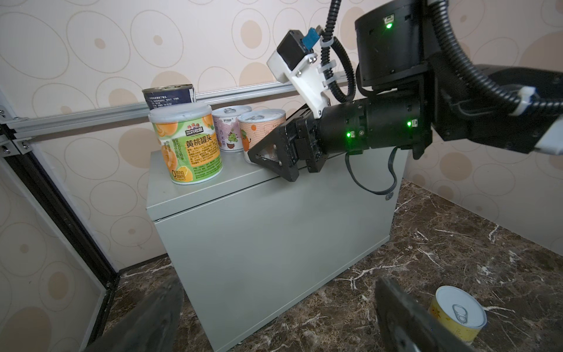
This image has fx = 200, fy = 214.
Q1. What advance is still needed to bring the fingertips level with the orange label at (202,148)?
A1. ~7.2 inches

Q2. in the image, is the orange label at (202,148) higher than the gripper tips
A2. yes

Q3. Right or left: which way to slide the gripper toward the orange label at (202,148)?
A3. left

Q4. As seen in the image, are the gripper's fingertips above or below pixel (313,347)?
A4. above

